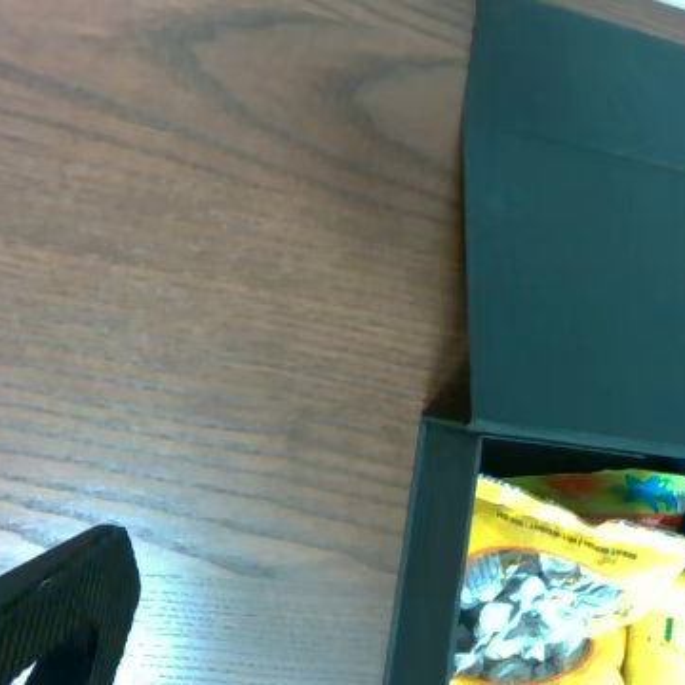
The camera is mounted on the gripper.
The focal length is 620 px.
Q: Is the yellow packet near column 567, row 577 on the left or right of the gripper as seen in the photo?
A: right
Q: By how much should the gripper move forward to bring its tips level with the yellow packet near column 567, row 577 (cm)? Number only.
A: 12.8
Q: Self-check: in my camera frame, up or down to aim at the yellow packet near column 567, row 577?
A: down
